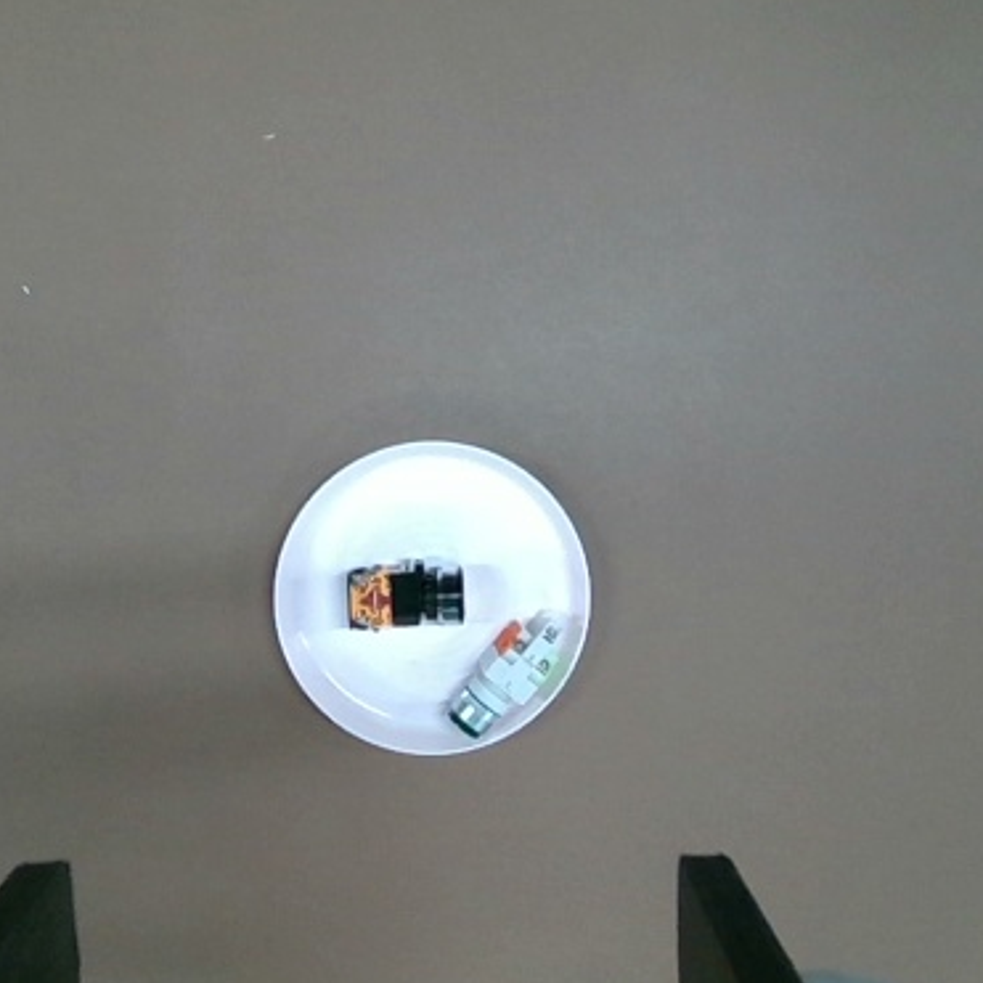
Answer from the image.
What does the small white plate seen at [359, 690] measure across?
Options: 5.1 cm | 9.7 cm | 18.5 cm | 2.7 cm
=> 18.5 cm
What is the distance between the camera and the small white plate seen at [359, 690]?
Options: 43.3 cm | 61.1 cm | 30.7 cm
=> 61.1 cm
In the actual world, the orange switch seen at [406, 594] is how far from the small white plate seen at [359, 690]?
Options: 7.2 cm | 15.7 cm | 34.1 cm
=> 7.2 cm
